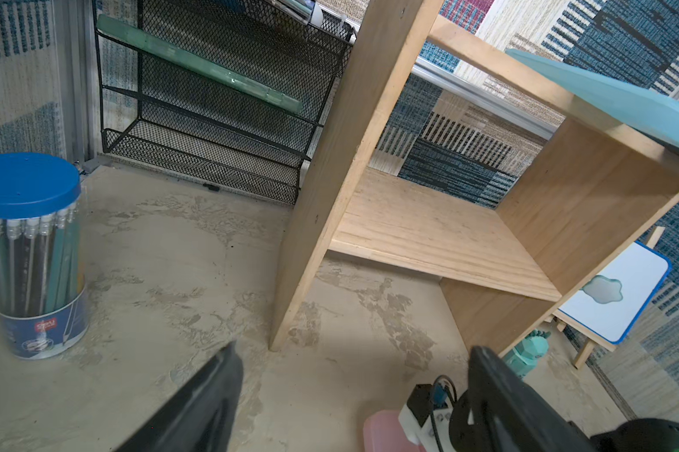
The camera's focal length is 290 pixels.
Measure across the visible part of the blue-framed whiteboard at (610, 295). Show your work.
True span ≈ 20.7 cm
Edges: (588, 328), (645, 246)
Span in pixels = √((645 − 588)² + (328 − 246)²) = 100 px
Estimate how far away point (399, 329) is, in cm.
53.6
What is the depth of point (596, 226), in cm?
41.5
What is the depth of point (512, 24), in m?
0.561
